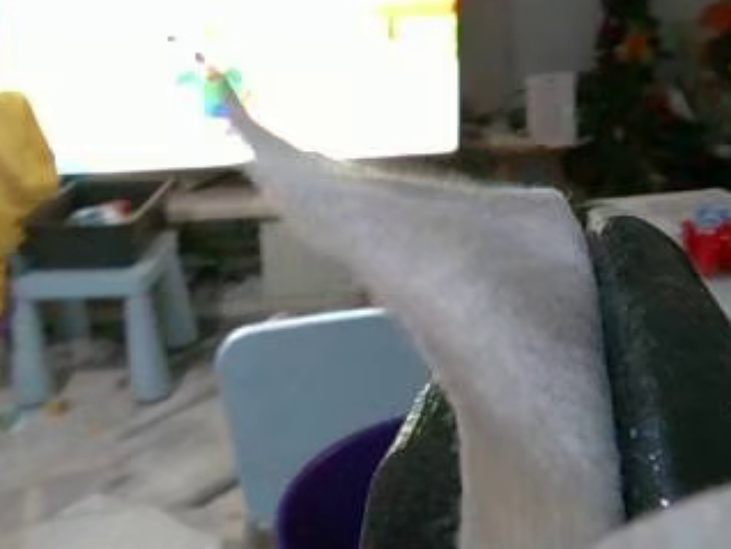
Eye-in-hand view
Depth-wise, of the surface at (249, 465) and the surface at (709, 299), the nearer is the surface at (709, 299).
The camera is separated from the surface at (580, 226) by 90 millimetres.
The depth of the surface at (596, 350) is 73 millimetres.
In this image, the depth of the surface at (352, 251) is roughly 84 millimetres.
